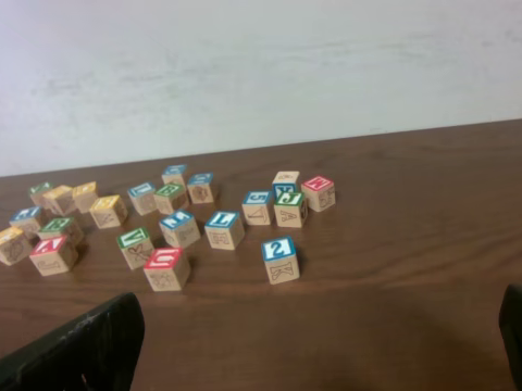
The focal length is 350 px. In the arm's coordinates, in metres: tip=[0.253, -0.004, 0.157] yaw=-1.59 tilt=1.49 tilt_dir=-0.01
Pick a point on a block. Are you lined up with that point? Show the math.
Block: pixel (166, 269)
Spot straight below the gripper: below the image
Offset right in the image: about -0.156 m
Offset up in the image: about 0.185 m
Image right, in the arm's axes = (cos(yaw), sin(yaw)) = (cos(-1.59), sin(-1.59)) = (-0.019, -1.000)
Image up, in the arm's axes = (-sin(yaw), cos(yaw)) = (1.000, -0.019)
Move = offset right * image right + offset up * image up = -0.156 * (-0.019, -1.000) + 0.185 * (1.000, -0.019) = (0.188, 0.152) m
Target = tip + move = (0.253, -0.004) + (0.188, 0.152) = (0.441, 0.148) m
Distance to move = sqrt(0.188^2 + 0.152^2) = 0.242 m
Lined up (within 0.02 m)? 0.242 >= 0.02, so no
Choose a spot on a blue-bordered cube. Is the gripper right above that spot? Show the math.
Blue-bordered cube: pixel (178, 224)
Spot straight below the gripper: below the image
Offset right in the image: about -0.167 m
Offset up in the image: about 0.255 m
Image right, in the arm's axes = (cos(yaw), sin(yaw)) = (cos(-1.59), sin(-1.59)) = (-0.019, -1.000)
Image up, in the arm's axes = (-sin(yaw), cos(yaw)) = (1.000, -0.019)
Move = offset right * image right + offset up * image up = -0.167 * (-0.019, -1.000) + 0.255 * (1.000, -0.019) = (0.258, 0.162) m
Target = tip + move = (0.253, -0.004) + (0.258, 0.162) = (0.511, 0.158) m
Distance to move = sqrt(0.258^2 + 0.162^2) = 0.305 m
Lined up (within 0.02 m)? 0.305 >= 0.02, so no
